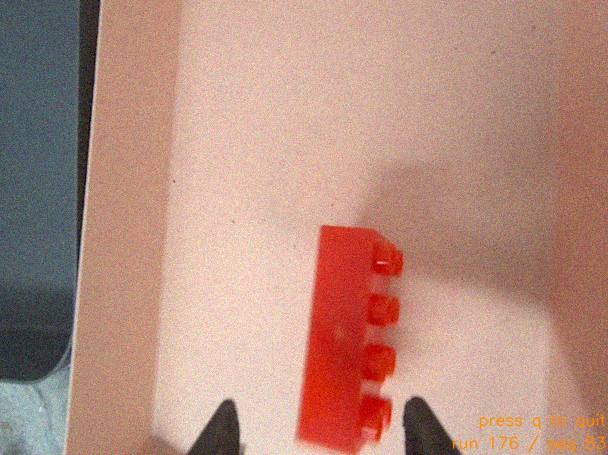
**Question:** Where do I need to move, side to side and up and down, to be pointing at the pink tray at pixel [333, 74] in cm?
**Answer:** right: 0.8; up: 5.9

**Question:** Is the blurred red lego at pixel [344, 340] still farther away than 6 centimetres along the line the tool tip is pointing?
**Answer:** nope

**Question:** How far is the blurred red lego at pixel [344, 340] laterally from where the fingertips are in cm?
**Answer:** right: 0.9

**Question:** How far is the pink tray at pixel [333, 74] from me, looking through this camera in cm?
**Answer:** 16.7

